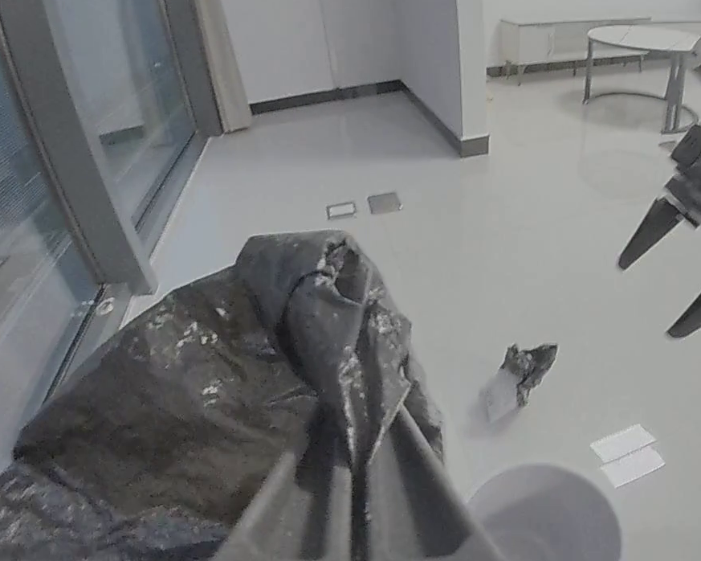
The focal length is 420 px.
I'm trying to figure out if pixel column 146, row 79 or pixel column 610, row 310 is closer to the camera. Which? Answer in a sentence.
Between pixel column 610, row 310 and pixel column 146, row 79, the nearer to the camera turns out to be pixel column 610, row 310.
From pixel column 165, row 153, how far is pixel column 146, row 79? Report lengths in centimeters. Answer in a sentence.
The real-world distance between pixel column 165, row 153 and pixel column 146, row 79 is approximately 38 centimetres.
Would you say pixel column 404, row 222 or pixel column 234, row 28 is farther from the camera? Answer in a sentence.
When pixel column 404, row 222 and pixel column 234, row 28 are compared by camera distance, the farther is pixel column 234, row 28.
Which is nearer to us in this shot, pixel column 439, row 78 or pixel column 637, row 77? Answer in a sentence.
For pixel column 439, row 78 versus pixel column 637, row 77, closer to the camera is pixel column 439, row 78.
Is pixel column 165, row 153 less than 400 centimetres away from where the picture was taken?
Yes.
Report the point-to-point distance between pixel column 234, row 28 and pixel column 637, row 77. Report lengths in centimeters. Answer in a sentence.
Pixel column 234, row 28 and pixel column 637, row 77 sit about 285 centimetres from each other.
